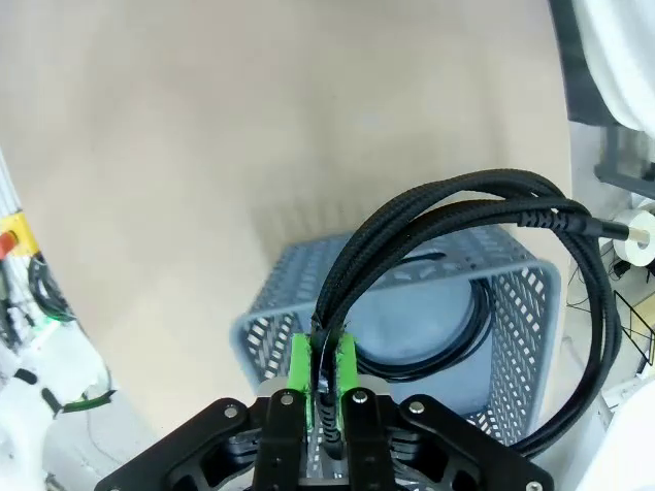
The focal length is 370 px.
the basket at (268, 313) depth from viewpoint:
227 mm.
distance between pixel (594, 187) and the basket at (268, 313):
1392 mm.
pixel (362, 352) / pixel (266, 290) distance:
170 mm.
distant one of pixel (362, 352), pixel (266, 290):
Pixel (362, 352).
depth at pixel (619, 265):
1253 mm.
pixel (287, 326) / pixel (619, 265) distance:
1588 mm.
estimated depth of pixel (34, 386):
462 mm.
